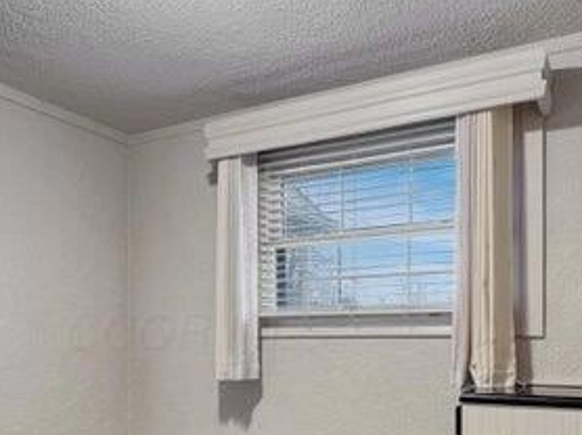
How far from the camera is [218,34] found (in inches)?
113

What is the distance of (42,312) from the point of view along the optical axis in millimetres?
3343

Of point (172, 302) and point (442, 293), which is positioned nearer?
point (442, 293)

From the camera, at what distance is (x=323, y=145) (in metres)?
3.57

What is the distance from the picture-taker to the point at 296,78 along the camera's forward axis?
339cm

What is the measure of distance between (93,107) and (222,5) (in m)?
1.29

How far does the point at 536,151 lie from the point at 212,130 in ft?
5.07

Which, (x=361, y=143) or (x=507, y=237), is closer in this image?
(x=507, y=237)

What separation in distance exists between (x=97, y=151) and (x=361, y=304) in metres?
1.74

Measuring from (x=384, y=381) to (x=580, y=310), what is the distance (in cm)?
89

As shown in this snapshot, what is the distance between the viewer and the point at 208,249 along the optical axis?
378cm

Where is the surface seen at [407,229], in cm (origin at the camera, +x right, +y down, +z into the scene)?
(54, 7, 333)

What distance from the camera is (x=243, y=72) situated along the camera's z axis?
327 cm

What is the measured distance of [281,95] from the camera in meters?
3.60

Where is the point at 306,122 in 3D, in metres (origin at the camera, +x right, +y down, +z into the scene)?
(0.06, -0.44, 3.37)

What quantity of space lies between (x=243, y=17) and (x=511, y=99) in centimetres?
111

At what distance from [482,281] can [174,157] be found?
6.28 feet

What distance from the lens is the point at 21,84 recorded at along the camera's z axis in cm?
329

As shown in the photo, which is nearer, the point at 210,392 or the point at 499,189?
the point at 499,189

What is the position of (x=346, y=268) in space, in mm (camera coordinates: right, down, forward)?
(266, 271, 3455)

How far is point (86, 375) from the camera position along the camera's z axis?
3.58m
